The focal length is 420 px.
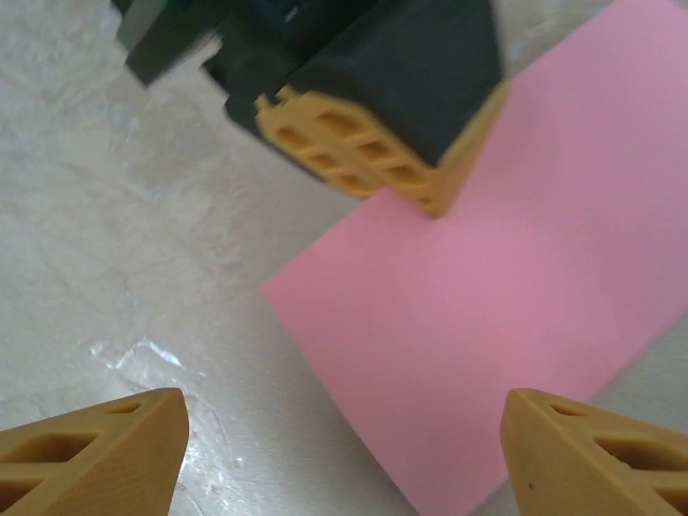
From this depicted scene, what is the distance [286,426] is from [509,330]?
0.083 metres

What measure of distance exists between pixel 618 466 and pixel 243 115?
10.6cm

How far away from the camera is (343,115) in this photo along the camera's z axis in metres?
0.099

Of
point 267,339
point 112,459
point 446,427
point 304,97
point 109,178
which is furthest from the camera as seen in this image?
point 109,178

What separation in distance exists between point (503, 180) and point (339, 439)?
10.9cm

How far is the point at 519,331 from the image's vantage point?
0.140 metres

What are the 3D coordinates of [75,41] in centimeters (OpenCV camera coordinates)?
(-13.3, -10.7, 21.0)

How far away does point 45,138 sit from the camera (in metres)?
0.195

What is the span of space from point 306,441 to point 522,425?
8.4 cm

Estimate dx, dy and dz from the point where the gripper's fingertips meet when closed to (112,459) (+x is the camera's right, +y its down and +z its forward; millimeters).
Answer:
(-37, -1, -27)

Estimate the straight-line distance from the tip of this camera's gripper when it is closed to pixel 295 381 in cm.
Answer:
6.2

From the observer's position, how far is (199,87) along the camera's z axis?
192 mm

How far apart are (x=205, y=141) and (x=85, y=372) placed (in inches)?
4.14

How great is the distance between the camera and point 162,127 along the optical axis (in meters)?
0.189

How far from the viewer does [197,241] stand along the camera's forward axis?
171 mm

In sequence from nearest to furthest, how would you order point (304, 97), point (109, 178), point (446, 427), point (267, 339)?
point (304, 97) < point (446, 427) < point (267, 339) < point (109, 178)

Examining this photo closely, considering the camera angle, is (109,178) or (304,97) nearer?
(304,97)

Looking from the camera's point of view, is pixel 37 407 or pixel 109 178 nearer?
pixel 37 407

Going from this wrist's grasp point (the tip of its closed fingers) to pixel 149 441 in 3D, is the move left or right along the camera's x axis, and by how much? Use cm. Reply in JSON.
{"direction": "left", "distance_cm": 3.7}

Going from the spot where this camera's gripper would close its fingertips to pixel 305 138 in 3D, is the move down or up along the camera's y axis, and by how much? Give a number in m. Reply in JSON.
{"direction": "up", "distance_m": 0.065}

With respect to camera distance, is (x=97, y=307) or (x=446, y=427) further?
(x=97, y=307)

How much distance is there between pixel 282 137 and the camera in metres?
0.112

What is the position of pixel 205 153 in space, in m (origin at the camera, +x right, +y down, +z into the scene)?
(-0.059, -0.044, 0.182)

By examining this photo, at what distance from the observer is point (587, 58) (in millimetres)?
168

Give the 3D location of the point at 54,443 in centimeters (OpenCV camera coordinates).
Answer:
(-4.9, 3.2, 7.2)

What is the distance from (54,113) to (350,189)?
0.162 metres

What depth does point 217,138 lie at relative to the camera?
0.184m
